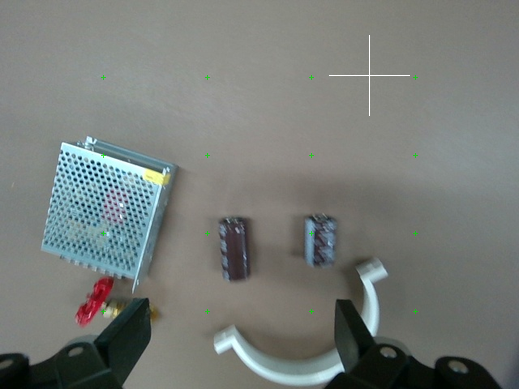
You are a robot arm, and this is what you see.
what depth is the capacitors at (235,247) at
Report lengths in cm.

31.8

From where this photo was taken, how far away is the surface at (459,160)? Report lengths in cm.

31.8

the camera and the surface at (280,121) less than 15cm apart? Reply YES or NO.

NO

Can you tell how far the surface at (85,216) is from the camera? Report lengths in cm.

30.3

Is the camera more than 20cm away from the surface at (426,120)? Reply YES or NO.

YES

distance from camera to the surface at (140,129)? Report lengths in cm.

32.0

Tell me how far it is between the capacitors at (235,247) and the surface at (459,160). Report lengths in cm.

24.6

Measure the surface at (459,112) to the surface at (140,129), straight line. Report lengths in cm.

32.2

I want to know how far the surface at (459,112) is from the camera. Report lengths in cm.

31.0

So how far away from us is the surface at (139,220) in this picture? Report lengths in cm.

30.0

